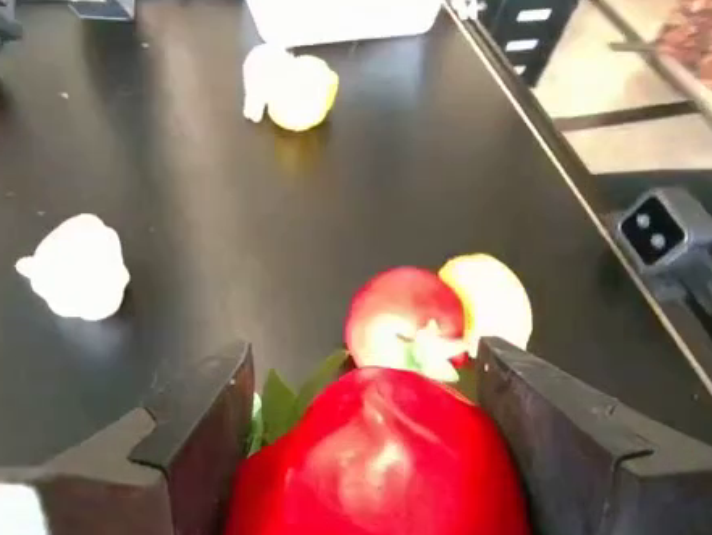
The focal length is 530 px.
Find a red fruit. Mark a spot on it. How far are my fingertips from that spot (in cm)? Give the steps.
Where the fingertips would meet: pixel (365, 367), depth ≈ 11.0 cm
Red fruit: pixel (383, 484), depth ≈ 7.3 cm
Forward = object depth − fingertip depth = 7.3 − 11.0 = -3.7 cm
Right of the fingertips ≈ -0.1 cm
Down from the fingertips ≈ 1.0 cm
Total distance = √(forward² + right² + down²) = √((-3.7)² + (-0.1)² + 1.0²) = 3.8 cm
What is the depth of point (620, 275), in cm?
37.1
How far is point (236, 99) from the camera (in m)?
0.435
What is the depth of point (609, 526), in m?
0.062
